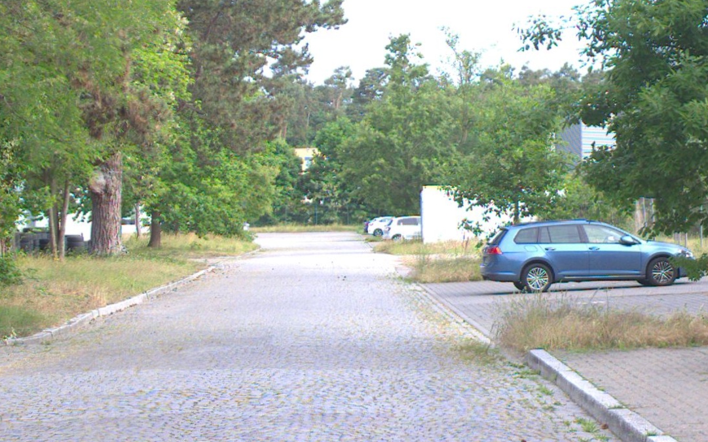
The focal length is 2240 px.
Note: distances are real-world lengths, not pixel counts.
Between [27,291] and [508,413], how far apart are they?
2004 centimetres

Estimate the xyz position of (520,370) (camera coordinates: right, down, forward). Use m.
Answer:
(1.72, 1.54, 23.16)

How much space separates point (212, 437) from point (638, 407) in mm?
3499

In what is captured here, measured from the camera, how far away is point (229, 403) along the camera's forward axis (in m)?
18.6

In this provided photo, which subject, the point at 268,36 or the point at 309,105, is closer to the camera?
the point at 268,36

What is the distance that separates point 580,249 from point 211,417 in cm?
2979

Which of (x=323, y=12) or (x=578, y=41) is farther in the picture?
(x=323, y=12)

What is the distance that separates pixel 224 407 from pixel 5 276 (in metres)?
16.1

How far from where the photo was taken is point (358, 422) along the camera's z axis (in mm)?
17094

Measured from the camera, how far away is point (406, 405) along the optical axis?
1868 cm

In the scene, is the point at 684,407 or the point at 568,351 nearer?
the point at 684,407

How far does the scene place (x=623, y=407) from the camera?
17.2 metres

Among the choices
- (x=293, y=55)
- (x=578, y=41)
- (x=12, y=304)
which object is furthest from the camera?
(x=293, y=55)

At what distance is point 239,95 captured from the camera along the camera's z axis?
62.8 meters

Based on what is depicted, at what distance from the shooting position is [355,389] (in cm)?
2022

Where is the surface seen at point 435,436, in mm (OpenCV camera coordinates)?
(580, 1533, 16047)

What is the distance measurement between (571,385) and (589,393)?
1051 millimetres

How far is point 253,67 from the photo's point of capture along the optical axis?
60099mm

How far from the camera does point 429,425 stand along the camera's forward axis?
1692 centimetres

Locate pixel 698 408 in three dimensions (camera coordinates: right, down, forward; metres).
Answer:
(2.61, 1.41, 16.96)

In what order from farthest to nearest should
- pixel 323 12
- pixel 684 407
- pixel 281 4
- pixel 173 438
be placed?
1. pixel 323 12
2. pixel 281 4
3. pixel 684 407
4. pixel 173 438

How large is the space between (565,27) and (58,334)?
888cm

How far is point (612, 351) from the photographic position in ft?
76.7
